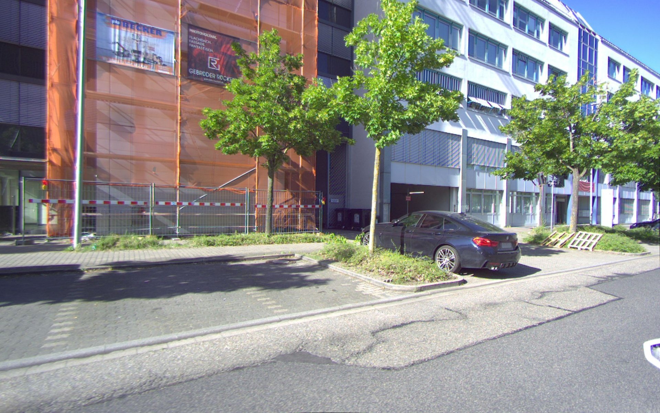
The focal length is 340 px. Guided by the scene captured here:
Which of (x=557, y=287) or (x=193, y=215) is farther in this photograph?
(x=193, y=215)

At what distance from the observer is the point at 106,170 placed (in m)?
12.7

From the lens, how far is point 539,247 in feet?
41.7

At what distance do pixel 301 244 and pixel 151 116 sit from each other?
26.5ft

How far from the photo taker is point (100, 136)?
41.3 feet

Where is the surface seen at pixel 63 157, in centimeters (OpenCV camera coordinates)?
(-1067, -196, 1342)

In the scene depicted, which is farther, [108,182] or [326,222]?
[326,222]

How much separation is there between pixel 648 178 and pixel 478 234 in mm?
21072

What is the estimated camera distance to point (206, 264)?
301 inches

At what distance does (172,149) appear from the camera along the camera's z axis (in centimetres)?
1372

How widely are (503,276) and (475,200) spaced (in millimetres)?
19403

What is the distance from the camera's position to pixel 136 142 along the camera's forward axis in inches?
520

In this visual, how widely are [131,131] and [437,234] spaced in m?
12.0

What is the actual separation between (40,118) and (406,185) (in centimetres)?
1959

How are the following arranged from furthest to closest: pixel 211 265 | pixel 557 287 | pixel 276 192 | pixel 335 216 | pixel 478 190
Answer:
pixel 478 190 > pixel 335 216 > pixel 276 192 > pixel 211 265 > pixel 557 287

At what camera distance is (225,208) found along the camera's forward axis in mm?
15082

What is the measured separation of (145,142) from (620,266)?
16.3m

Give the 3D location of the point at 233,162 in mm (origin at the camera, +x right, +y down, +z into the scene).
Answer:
(-4232, -1899, 14437)

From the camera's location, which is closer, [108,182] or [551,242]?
[108,182]

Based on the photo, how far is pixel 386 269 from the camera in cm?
722

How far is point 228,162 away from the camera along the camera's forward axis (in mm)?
14356

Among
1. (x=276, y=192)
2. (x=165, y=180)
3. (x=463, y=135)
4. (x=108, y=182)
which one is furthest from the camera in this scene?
(x=463, y=135)

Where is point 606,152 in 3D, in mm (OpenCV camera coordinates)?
(11109, -2211, 13727)
